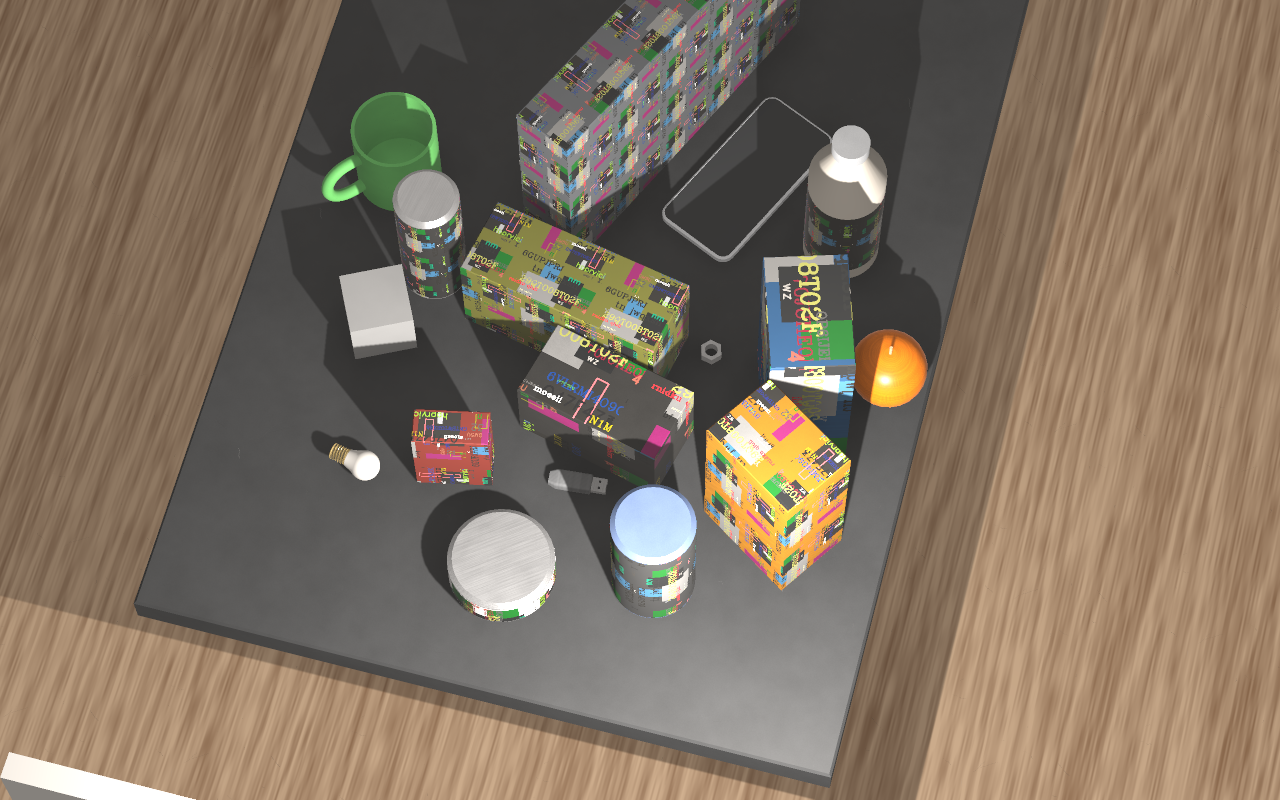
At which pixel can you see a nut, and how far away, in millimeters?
(711, 346), 2873 millimeters

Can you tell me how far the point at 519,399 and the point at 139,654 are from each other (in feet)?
3.060

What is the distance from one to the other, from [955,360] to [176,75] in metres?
0.909

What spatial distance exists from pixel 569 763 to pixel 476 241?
88.3 centimetres

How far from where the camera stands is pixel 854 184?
2.775m

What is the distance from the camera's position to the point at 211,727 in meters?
3.561

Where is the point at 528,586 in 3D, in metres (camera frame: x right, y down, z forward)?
(-0.087, 0.145, 2.755)

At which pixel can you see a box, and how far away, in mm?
(571,291), 2794 mm

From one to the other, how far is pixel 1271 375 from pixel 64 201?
1.301 meters

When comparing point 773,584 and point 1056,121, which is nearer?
point 773,584

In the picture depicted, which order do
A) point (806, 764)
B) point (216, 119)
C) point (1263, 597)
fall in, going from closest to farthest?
point (806, 764) → point (1263, 597) → point (216, 119)

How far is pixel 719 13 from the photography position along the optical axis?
2.822 metres

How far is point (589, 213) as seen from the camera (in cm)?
286.1

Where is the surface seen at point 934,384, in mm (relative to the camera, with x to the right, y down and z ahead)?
(310, -16, 3713)

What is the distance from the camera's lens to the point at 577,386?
109.59 inches

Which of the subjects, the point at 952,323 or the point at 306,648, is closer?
the point at 306,648

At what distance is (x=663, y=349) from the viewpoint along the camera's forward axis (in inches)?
110.45

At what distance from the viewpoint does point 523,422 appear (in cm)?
283.8

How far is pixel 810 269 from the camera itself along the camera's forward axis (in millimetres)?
2708
